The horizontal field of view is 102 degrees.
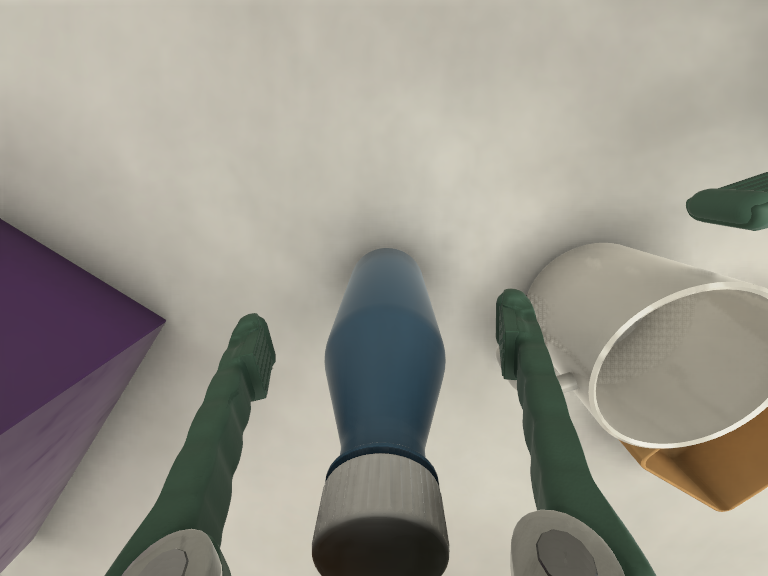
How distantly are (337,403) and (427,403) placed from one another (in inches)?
1.32

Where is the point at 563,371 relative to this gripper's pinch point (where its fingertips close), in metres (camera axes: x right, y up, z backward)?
(0.122, -0.035, -0.034)

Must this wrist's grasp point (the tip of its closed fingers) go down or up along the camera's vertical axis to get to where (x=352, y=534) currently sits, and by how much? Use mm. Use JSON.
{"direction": "down", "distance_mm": 35}

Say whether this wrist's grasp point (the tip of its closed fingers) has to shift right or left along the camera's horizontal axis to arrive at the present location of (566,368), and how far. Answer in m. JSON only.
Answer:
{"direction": "right", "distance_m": 0.120}

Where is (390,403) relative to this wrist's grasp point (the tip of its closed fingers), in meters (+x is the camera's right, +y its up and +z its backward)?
(0.004, -0.017, 0.072)

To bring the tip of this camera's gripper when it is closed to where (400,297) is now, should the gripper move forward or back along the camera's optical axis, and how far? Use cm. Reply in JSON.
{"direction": "back", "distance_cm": 2.1}

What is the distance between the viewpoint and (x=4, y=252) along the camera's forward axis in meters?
0.229

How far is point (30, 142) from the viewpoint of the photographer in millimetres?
228

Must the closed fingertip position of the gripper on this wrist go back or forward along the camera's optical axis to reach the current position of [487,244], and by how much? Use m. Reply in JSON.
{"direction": "forward", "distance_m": 0.074}

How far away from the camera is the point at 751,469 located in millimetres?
269

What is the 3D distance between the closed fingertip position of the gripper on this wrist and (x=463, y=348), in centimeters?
13.6

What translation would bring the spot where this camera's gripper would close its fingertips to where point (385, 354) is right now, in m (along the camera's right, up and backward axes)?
(0.002, -0.004, 0.056)

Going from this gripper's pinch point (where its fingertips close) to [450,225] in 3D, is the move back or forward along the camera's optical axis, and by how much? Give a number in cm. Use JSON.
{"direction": "forward", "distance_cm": 6.9}

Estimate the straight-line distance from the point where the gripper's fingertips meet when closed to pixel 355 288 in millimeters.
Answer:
26

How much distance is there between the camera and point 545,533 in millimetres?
59

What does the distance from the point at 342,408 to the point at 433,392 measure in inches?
1.42

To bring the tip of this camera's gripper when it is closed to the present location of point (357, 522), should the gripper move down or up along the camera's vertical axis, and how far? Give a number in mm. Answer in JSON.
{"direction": "down", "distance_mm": 31}

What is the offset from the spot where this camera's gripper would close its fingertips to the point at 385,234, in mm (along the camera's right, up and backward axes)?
(3, 64, -72)

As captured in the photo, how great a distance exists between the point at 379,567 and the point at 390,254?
179 mm

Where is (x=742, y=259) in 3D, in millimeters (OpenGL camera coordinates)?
(289, 23, -250)
